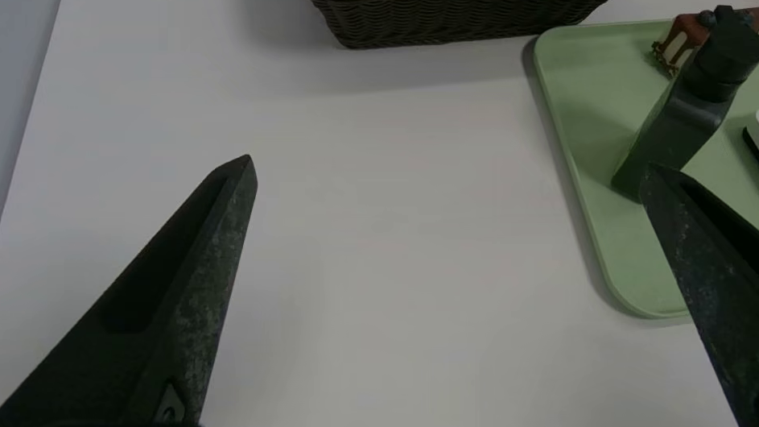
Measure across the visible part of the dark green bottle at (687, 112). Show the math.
Real size: about 13.8 cm
Opposite edges: (633, 199), (746, 22)
Apparent size = sqrt((746 - 633)^2 + (199 - 22)^2) = 210 px
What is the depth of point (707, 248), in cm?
9.8
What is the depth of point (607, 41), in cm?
47.7
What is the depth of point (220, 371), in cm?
32.8
